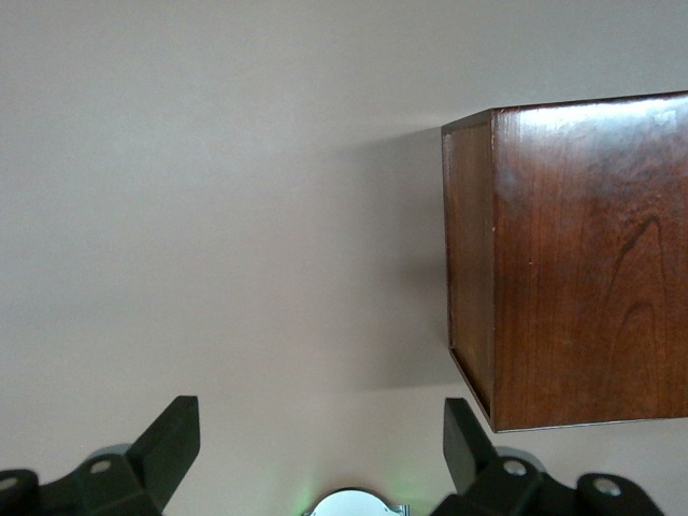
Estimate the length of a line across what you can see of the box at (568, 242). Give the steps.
True size ≈ 34.5 cm
Opposite edges: (564, 103), (574, 424)
Apparent size = √((574 - 564)² + (424 - 103)²) = 321 px
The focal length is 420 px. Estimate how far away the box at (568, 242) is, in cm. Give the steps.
Distance from the camera = focal length × true size / apparent size = 420 × 34.5 / 321 = 45.1 cm
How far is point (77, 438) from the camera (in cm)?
71.3
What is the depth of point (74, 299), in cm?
65.5
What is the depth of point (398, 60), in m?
0.57
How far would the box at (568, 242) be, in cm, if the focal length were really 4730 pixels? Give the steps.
Distance from the camera = focal length × true size / apparent size = 4730 × 34.5 / 321 = 508.4 cm
